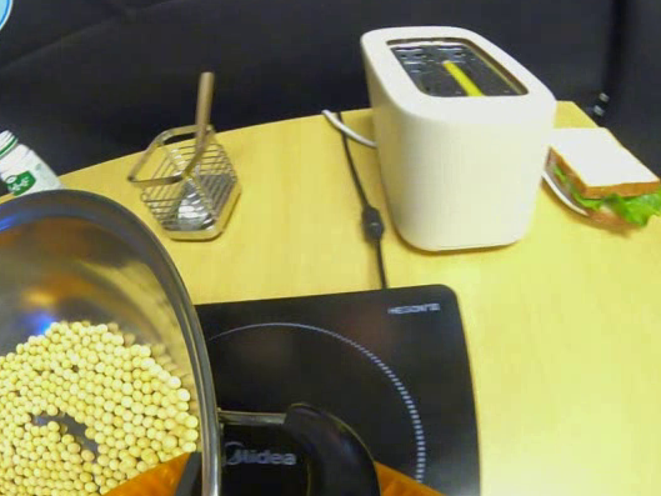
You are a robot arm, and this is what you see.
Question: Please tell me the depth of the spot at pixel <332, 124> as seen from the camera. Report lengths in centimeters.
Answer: 54.7 cm.

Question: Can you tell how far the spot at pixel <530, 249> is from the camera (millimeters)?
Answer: 342 mm.

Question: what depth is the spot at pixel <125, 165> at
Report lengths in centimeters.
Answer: 59.2 cm.

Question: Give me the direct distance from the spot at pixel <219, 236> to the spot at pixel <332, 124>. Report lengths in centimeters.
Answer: 25.4 cm.

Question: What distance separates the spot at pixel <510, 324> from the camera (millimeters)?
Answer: 296 mm.

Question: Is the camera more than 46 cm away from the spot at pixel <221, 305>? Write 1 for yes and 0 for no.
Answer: 0

